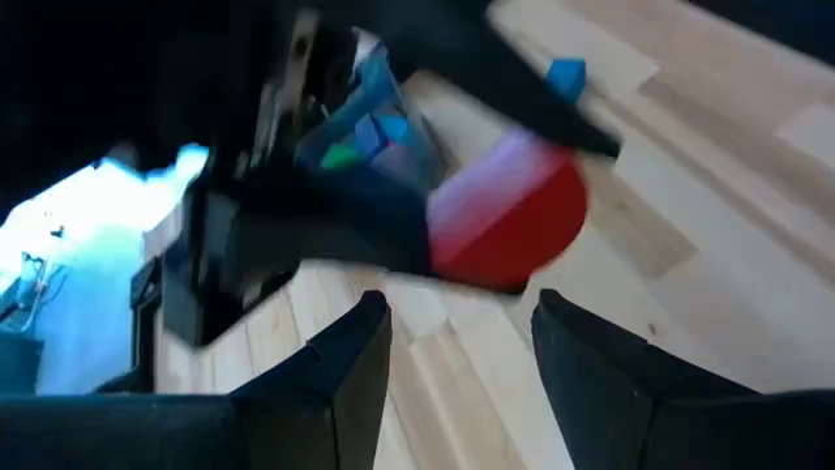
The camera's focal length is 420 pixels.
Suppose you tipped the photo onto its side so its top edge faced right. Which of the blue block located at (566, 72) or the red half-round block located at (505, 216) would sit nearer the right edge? The blue block
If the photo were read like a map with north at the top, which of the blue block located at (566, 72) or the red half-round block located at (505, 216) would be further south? The red half-round block
